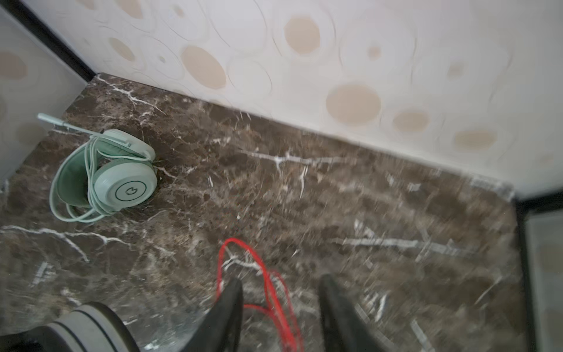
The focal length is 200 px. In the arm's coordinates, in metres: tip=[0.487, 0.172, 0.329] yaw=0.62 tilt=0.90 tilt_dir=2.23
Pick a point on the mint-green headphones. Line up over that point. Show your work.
Mint-green headphones: pixel (104, 189)
Where the gripper would land: (287, 275)
Gap right in the picture ≈ -0.325 m
Gap up in the picture ≈ 0.133 m
Picture right, in the arm's axes = (cos(yaw), sin(yaw)) = (cos(0.62), sin(0.62)) = (0.814, 0.581)
Picture up, in the arm's axes = (-sin(yaw), cos(yaw)) = (-0.581, 0.814)
Move = gap right × picture right + gap up × picture up = -0.325 × (0.814, 0.581) + 0.133 × (-0.581, 0.814) = (-0.342, -0.081) m
New position = tip + move = (0.487, 0.172) + (-0.342, -0.081) = (0.145, 0.091) m
Length of the move = √((-0.342)² + (-0.081)²) = 0.351 m
Lined up to begin with (within 0.02 m)? 0.351 ≥ 0.02, so no
